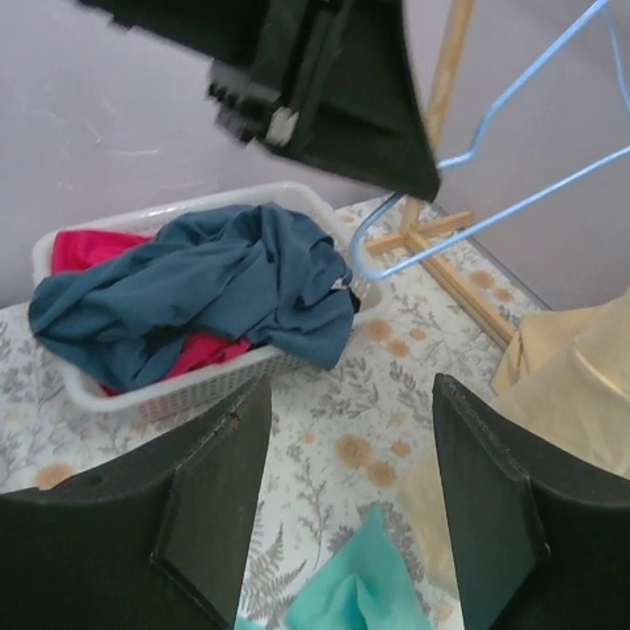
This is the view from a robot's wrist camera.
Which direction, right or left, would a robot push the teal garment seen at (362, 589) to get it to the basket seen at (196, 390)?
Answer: left
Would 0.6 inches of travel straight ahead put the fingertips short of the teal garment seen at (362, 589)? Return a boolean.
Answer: true
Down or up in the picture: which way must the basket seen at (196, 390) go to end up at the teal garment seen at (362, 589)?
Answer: down
